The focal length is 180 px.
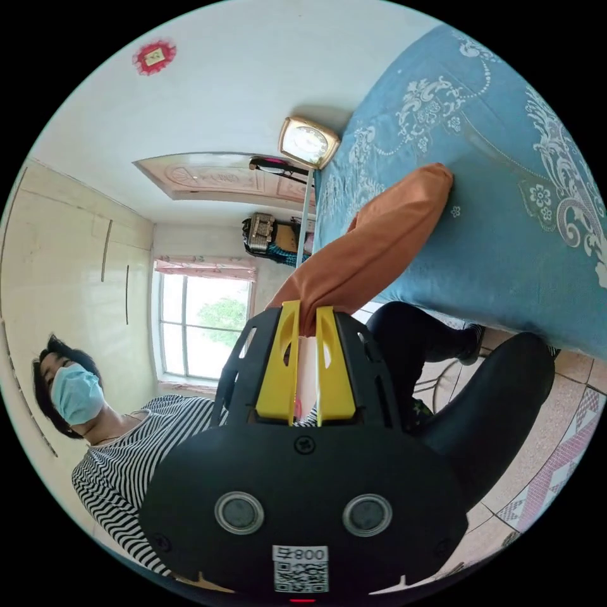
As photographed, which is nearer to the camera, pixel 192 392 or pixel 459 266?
pixel 459 266

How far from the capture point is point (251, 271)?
2588 mm

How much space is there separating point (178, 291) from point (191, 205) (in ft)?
5.223

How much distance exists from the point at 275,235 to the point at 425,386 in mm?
2076

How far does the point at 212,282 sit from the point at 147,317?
1.412m

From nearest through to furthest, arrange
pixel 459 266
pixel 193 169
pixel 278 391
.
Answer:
1. pixel 278 391
2. pixel 459 266
3. pixel 193 169

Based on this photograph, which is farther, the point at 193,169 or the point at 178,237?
the point at 178,237

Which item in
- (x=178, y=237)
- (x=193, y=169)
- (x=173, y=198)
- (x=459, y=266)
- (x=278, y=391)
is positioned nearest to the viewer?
(x=278, y=391)

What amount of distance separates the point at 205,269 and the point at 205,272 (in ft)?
0.137

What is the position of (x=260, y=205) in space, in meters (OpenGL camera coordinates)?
(-0.505, 1.111, -1.703)

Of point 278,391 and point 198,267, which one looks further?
point 198,267

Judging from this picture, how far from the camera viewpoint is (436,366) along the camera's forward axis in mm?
604

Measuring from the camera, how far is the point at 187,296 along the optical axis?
2666 millimetres

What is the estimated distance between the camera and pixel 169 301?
8.624 ft

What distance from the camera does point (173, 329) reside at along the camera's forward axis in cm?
271.1

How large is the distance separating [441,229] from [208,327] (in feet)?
10.759

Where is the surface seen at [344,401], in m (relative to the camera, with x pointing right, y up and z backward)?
(0.015, -0.036, -0.063)

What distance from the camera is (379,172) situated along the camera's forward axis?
0.393 m

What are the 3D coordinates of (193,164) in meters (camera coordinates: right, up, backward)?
(-0.869, 1.104, -0.928)

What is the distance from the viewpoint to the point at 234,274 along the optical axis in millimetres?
2538

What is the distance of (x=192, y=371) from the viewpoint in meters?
2.882

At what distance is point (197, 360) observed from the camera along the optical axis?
2.875 metres

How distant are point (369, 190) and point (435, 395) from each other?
82.0 cm
